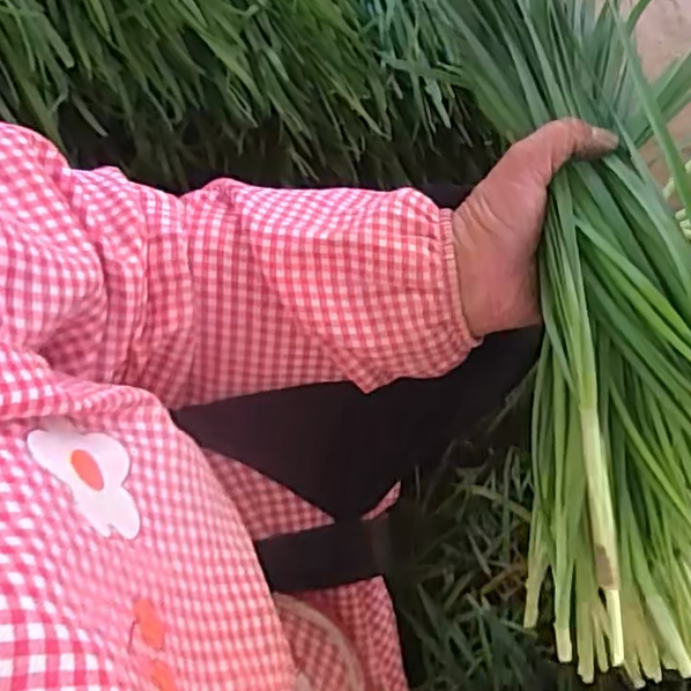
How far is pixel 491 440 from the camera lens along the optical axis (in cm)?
73.3

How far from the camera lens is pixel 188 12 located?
593mm

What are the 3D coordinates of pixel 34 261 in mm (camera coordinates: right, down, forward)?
(-103, -33, 277)

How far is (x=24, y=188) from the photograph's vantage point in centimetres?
30.1

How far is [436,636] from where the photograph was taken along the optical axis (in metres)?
0.67

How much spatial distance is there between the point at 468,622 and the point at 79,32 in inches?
22.74

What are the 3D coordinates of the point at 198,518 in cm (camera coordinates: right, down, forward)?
(-4.9, 5.9, 30.6)

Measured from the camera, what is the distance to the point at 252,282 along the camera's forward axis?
34.5cm

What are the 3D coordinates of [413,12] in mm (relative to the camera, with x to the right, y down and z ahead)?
(77, -382, 774)

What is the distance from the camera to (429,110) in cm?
78.0

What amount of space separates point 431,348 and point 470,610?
1.323 feet

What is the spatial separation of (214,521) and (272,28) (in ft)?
1.59

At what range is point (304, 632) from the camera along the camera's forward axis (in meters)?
0.37

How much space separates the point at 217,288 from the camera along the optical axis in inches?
13.67

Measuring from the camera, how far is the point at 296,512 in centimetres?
40.9

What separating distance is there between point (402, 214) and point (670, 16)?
0.32 metres
